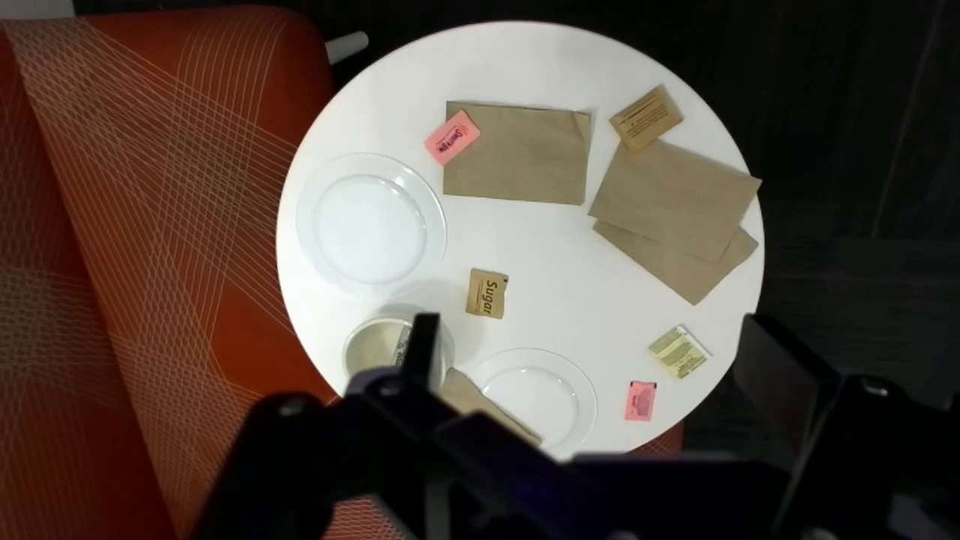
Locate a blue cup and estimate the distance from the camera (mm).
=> No blue cup in this image
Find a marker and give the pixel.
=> Marker not found
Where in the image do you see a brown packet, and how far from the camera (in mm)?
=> x=646, y=119, 605 mm
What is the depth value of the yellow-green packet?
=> 719 mm
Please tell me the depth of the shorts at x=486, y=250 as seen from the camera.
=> Not in view
